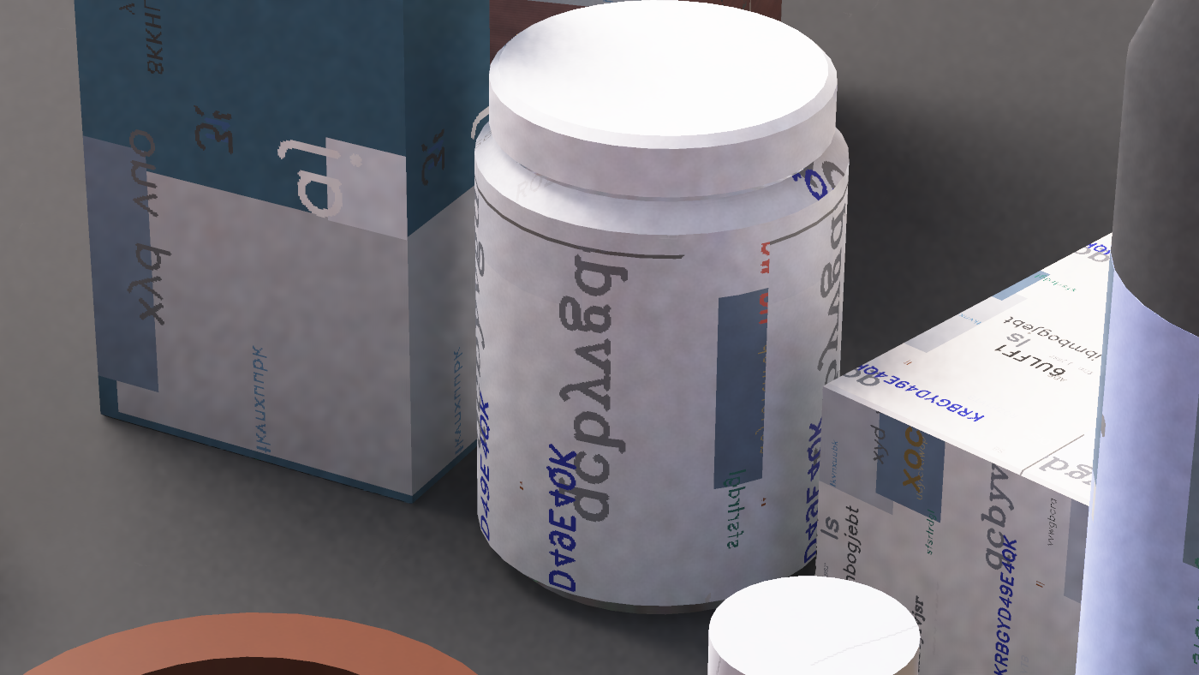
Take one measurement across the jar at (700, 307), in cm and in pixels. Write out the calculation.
Actual size ≈ 7.9 cm
Edge pixels: (475, 307), (842, 307)
Size in pixels = 842 − 475 = 367 px
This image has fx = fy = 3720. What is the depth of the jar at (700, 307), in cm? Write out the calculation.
Depth = focal length × actual size / size in pixels = 3720 × 7.9 / 367 = 80.1 cm
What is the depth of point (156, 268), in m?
0.861
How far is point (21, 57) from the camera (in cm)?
107.3
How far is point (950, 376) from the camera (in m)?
0.779
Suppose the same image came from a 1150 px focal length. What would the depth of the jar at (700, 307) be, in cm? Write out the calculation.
Depth = focal length × actual size / size in pixels = 1150 × 7.9 / 367 = 24.8 cm
